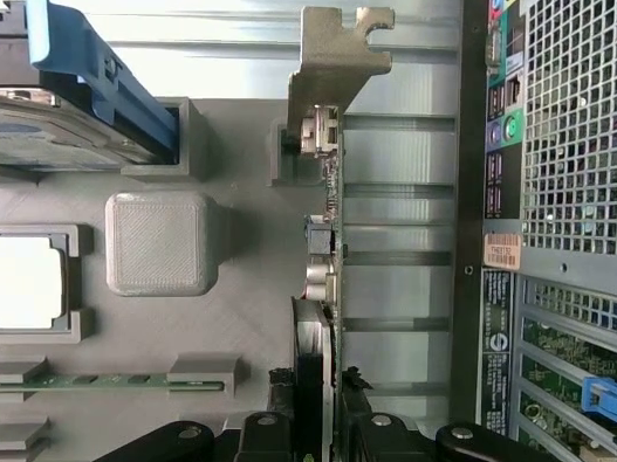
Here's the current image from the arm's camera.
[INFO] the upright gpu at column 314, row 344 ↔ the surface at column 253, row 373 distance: 0.145m
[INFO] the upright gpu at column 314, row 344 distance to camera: 0.135m
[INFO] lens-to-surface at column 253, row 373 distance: 0.266m
